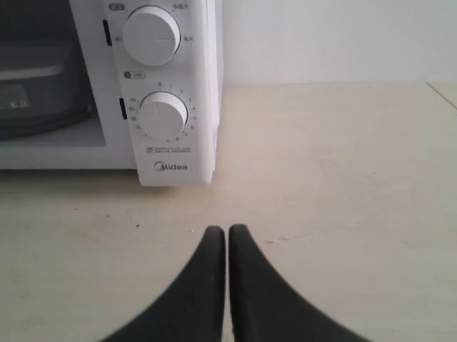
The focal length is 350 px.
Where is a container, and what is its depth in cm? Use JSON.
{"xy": [36, 78], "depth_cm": 41.7}
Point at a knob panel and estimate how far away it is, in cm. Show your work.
Pixel: (162, 115)
Edge pixels: (154, 140), (170, 93)
Apparent span = √((170 − 154)² + (140 − 93)²) = 50 px
True span ≈ 5.0 cm
Depth = focal length × true span ÷ apparent span = 350 × 5.0 ÷ 50 = 35.0 cm
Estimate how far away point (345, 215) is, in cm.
37.4
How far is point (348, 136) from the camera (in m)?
0.508
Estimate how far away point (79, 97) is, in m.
0.457
